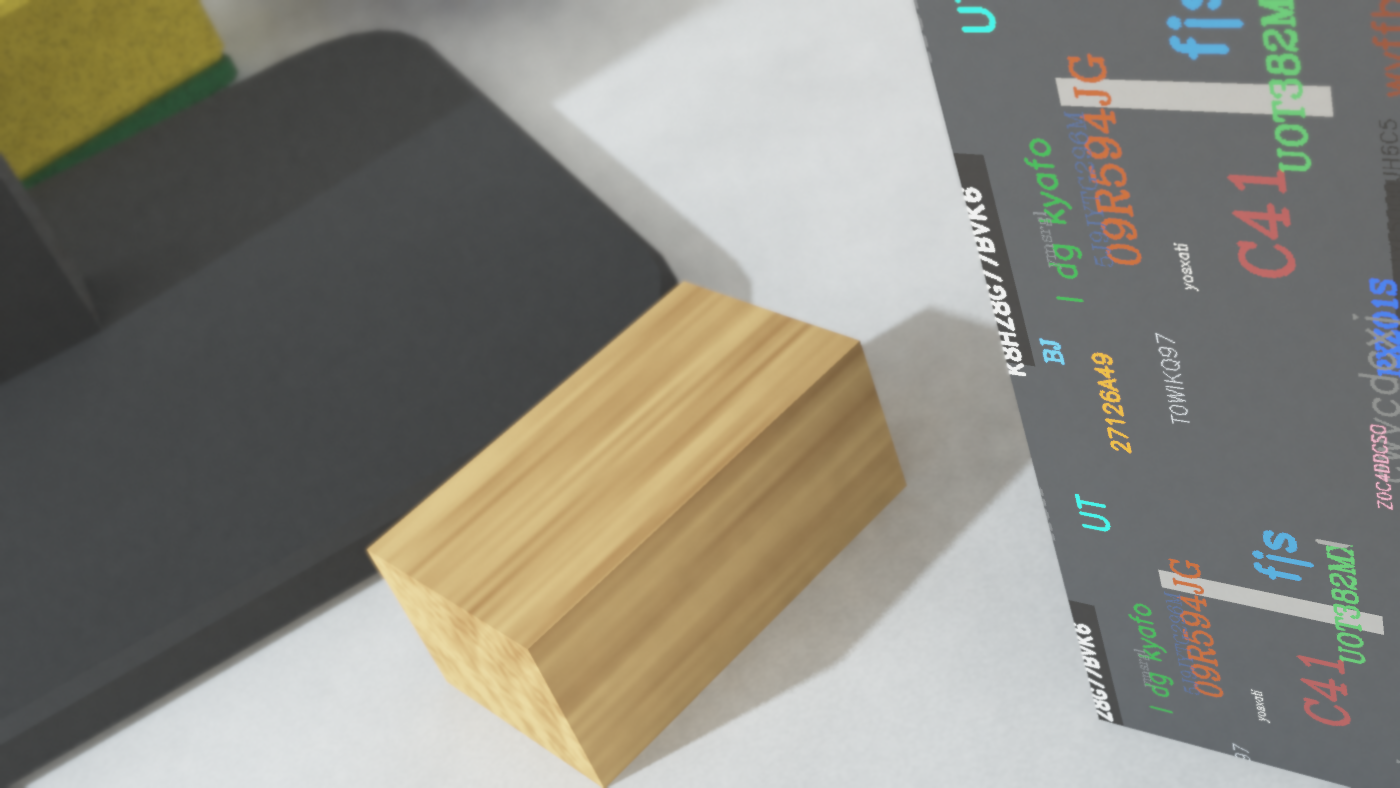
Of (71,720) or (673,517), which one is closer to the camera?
(673,517)

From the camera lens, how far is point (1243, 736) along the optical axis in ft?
0.546

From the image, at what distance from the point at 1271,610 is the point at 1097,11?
0.201 feet

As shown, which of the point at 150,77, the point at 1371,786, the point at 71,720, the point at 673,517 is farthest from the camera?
the point at 150,77

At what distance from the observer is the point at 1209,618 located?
0.516ft

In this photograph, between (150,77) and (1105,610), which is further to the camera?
(150,77)

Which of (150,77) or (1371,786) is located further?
(150,77)

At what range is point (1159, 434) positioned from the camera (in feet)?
0.475

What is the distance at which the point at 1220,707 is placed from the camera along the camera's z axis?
0.165 metres

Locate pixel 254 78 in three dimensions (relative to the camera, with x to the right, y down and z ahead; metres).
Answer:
(-0.096, -0.068, 0.364)

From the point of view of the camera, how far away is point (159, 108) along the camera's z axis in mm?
384

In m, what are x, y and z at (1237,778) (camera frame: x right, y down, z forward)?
(0.054, 0.038, 0.168)

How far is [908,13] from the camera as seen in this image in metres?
0.315

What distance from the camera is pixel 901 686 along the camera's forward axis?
7.52 inches

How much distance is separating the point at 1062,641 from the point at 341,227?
6.34 inches

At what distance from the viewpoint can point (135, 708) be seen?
0.227m

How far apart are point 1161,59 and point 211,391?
0.187 m

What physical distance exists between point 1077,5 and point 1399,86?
22 mm

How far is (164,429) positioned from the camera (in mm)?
264

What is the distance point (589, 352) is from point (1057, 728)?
0.093 metres

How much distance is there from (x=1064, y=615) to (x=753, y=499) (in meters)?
0.038

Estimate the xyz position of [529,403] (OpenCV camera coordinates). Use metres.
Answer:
(-0.024, 0.001, 0.239)

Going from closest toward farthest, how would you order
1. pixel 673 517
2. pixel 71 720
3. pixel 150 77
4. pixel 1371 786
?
pixel 1371 786 < pixel 673 517 < pixel 71 720 < pixel 150 77
